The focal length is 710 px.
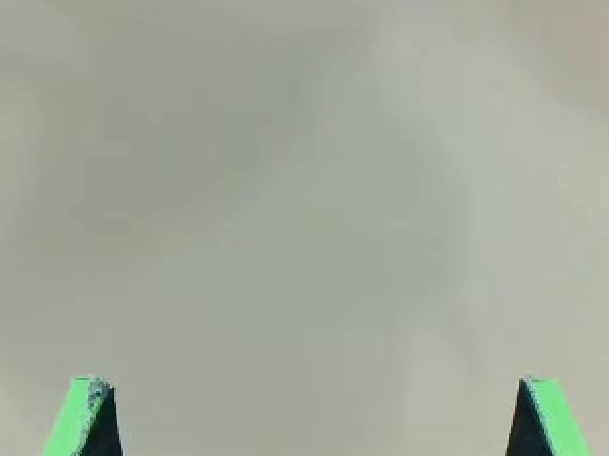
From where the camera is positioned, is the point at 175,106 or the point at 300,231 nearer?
the point at 300,231

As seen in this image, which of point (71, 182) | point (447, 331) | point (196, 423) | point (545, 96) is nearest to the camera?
point (196, 423)

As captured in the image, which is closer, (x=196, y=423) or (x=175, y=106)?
(x=196, y=423)

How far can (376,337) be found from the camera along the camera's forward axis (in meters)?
0.33

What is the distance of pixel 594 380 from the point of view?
0.33m

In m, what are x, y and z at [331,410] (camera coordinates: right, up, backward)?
(0.013, -0.083, -0.318)

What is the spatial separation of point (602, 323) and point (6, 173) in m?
0.32

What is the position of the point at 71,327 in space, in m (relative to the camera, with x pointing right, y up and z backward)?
(-0.112, -0.048, -0.327)

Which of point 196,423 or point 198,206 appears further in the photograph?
point 198,206

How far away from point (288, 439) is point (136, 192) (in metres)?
0.15

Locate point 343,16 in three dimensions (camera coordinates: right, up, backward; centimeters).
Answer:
(2.4, 12.7, -41.3)

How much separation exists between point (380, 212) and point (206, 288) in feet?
0.32

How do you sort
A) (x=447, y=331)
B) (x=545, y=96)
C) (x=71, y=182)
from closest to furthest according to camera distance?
(x=447, y=331), (x=71, y=182), (x=545, y=96)

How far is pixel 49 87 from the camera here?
0.38 meters

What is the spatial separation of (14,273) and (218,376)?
117 mm

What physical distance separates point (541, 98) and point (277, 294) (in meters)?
0.19

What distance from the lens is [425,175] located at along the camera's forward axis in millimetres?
370

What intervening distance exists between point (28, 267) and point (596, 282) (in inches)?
11.49

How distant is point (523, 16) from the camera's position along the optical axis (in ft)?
1.38

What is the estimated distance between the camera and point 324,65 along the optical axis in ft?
1.30

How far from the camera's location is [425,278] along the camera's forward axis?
1.136 feet

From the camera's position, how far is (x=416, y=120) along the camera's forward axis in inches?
15.13

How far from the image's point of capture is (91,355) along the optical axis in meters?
0.32
